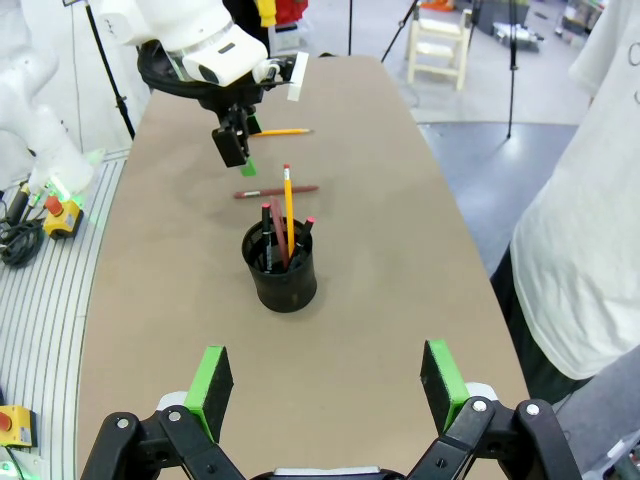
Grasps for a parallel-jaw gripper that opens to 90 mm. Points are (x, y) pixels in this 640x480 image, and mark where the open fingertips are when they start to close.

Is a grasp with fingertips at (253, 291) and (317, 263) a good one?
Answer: Yes

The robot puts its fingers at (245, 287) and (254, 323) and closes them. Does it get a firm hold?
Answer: No

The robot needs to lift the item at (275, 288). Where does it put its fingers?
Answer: [[252, 291], [319, 268]]

